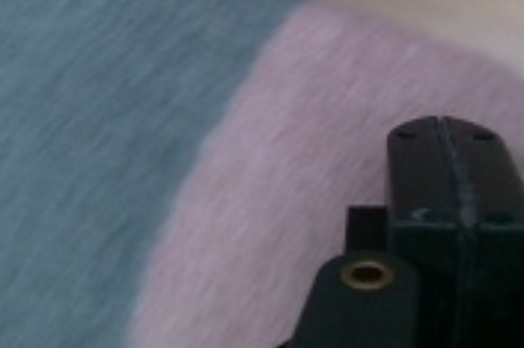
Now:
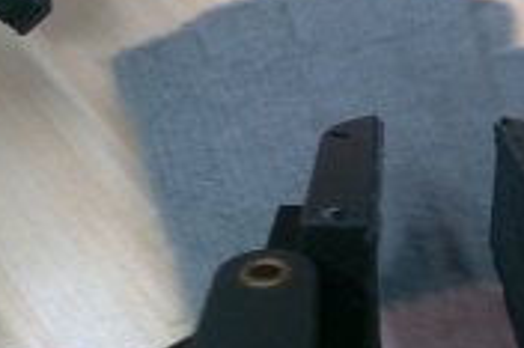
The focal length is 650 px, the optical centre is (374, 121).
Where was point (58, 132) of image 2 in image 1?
out of view
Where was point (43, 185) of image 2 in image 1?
out of view
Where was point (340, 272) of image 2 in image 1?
on the gripper
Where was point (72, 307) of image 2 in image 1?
out of view
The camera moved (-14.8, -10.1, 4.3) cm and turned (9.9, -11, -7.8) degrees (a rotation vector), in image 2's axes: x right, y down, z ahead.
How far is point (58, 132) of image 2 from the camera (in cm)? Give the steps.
Same point in image 1: out of view, so can't triangulate
Depth by eye ≈ 17.7 cm
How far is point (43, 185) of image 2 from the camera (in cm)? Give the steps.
Same point in image 1: out of view, so can't triangulate
Depth by eye ≈ 16.9 cm
